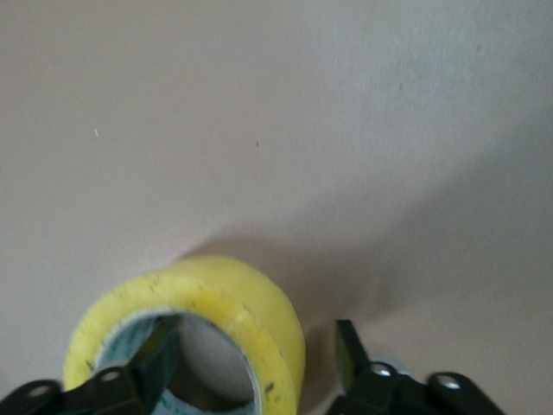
From the viewpoint of this photo, the tape at (225, 295) is 0.141 m away.
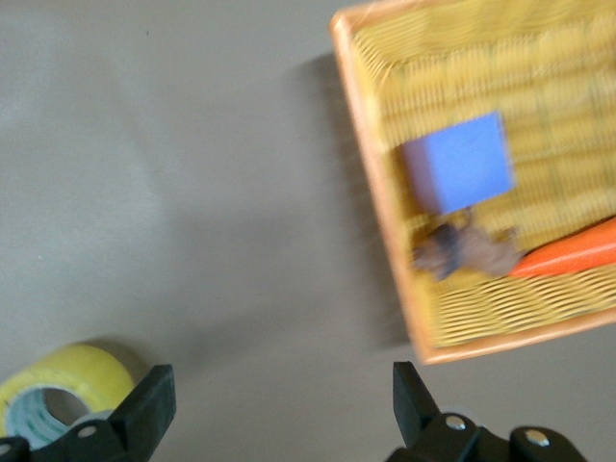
From the viewpoint of this photo, the cube at (458, 162) is 0.282 m away.
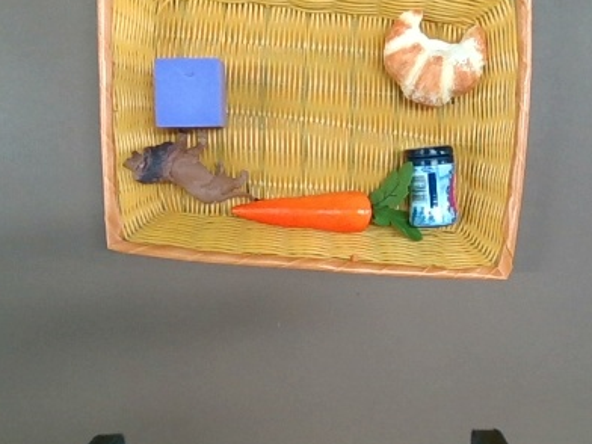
From the viewpoint of this photo, the surface at (582, 313) is 0.621 m away.
